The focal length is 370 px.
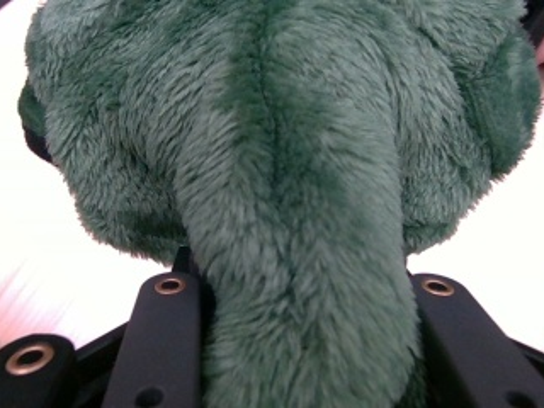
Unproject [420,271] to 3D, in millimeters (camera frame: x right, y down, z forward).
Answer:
(111, 50, 284)

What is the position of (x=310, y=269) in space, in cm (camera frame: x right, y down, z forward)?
(0.6, 1.1, 6.4)

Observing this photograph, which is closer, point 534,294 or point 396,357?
point 396,357

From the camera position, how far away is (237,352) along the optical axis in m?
0.062

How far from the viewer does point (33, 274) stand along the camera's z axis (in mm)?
260

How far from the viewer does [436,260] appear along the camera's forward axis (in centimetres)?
28.8

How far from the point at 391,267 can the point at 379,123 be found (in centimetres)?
2.8

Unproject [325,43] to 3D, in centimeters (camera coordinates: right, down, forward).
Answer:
(1.1, -3.2, 7.4)

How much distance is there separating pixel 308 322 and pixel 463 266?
26.6cm

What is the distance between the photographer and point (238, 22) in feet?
0.247

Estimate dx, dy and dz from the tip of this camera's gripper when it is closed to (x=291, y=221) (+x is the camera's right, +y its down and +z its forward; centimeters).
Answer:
(0.1, -0.4, -4.7)

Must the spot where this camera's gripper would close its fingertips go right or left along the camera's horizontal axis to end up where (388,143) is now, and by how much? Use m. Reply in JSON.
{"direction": "right", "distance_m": 0.020}

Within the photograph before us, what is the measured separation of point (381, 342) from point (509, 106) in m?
0.061

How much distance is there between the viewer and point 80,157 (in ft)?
0.266

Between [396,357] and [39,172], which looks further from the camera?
[39,172]

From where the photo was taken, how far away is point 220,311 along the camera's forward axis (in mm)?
69

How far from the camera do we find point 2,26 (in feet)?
1.253

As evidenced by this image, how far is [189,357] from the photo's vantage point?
5.7 cm

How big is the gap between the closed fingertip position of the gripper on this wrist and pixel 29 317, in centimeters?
22.8

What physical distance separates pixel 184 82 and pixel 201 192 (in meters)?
0.023

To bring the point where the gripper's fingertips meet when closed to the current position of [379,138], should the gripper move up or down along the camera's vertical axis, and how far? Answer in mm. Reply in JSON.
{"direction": "up", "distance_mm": 20}

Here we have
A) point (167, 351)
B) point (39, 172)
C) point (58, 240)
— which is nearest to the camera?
point (167, 351)

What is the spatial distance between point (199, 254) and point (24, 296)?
0.249m

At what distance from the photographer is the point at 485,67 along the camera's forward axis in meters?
0.083

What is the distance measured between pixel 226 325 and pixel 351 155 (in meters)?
0.038

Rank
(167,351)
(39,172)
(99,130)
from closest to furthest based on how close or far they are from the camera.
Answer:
1. (167,351)
2. (99,130)
3. (39,172)
